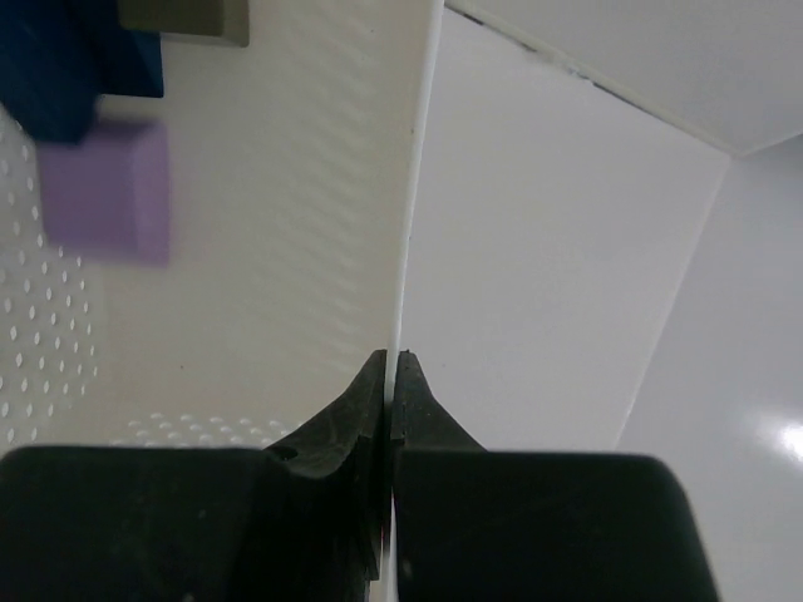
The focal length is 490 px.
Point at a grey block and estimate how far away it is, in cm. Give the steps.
Location: (218, 19)
Edge pixels: (121, 23), (249, 23)
Span in pixels = 249 - 121 = 128 px
Real span ~ 4.4 cm
Depth = focal length * real span / span in pixels = 490 * 4.4 / 128 = 16.8 cm
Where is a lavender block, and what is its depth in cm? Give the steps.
Location: (104, 184)
Edge pixels: (102, 122), (105, 257)
Span in pixels = sqrt((105 - 102)**2 + (257 - 122)**2) = 135 px
Real span ~ 5.6 cm
Depth = focal length * real span / span in pixels = 490 * 5.6 / 135 = 20.3 cm
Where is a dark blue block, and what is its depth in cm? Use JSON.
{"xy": [127, 55], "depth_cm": 18.2}
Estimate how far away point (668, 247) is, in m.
0.61
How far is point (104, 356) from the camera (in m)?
0.23
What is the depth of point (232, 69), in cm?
19.4
